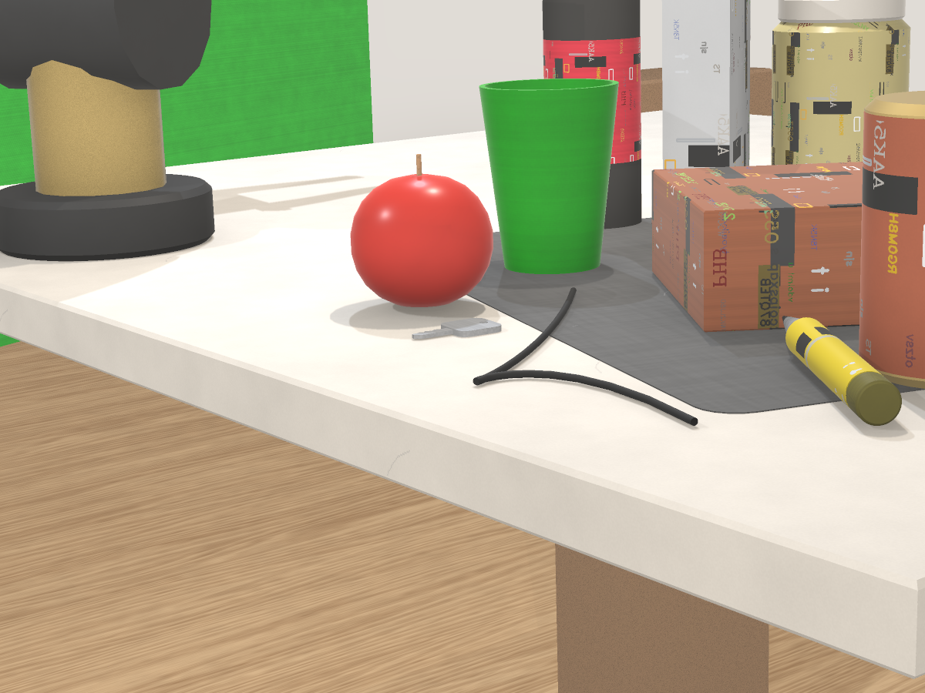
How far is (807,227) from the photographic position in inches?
30.53

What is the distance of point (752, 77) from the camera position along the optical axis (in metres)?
2.166

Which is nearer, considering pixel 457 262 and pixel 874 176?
pixel 874 176

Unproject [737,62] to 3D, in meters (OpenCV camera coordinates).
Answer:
(0.154, -0.160, 0.977)

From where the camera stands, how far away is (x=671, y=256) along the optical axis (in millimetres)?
864

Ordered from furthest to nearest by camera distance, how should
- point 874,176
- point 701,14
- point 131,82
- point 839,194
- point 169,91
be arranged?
point 169,91 → point 131,82 → point 701,14 → point 839,194 → point 874,176

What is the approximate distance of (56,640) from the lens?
2.907 meters

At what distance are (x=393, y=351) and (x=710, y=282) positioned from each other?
14.5 cm

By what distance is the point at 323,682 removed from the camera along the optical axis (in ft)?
8.880

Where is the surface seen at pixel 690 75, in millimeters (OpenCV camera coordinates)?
(125, -148, 953)

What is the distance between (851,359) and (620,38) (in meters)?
0.440

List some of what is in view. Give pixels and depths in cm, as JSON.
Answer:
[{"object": "cup", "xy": [550, 169], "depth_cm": 91.3}, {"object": "marker", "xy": [843, 371], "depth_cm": 64.9}]

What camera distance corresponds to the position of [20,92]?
5079 millimetres

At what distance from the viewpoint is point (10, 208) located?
1026 mm

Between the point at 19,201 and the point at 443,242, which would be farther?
the point at 19,201

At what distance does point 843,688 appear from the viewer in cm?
262.6

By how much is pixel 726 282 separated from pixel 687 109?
0.205 metres

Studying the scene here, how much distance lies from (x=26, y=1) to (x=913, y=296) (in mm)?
573
